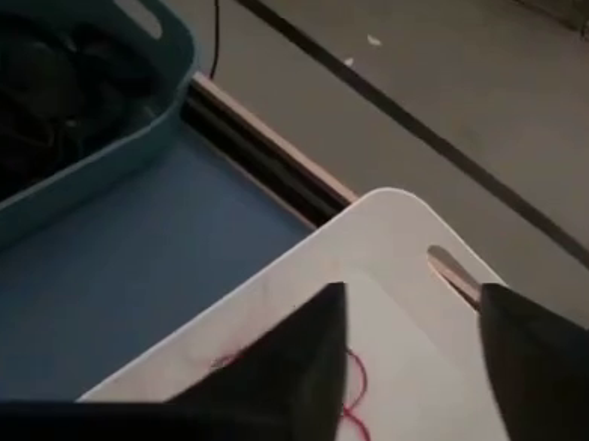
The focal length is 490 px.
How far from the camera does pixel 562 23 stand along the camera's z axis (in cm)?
212.2

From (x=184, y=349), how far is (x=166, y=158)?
0.152m

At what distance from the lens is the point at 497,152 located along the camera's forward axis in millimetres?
1606

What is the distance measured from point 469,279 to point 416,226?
0.131 ft

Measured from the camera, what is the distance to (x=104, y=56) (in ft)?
1.045

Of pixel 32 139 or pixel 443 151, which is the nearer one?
pixel 32 139

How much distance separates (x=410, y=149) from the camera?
5.006 feet

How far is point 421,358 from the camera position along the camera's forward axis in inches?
11.38

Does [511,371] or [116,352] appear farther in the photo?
[116,352]

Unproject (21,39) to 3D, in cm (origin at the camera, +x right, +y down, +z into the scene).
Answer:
(-15.3, -10.3, 30.5)

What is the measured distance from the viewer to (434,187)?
147.3cm

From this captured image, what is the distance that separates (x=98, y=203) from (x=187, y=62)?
9.7 cm

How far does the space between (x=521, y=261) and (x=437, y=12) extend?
1.104 metres

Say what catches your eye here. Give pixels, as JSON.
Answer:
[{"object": "red band", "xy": [354, 396]}]

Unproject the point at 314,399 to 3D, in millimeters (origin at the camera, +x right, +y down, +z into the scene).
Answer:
(3, 26, 70)

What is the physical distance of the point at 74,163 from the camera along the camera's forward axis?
270 mm

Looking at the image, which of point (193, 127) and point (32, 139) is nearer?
point (32, 139)

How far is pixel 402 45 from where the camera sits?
69.65 inches
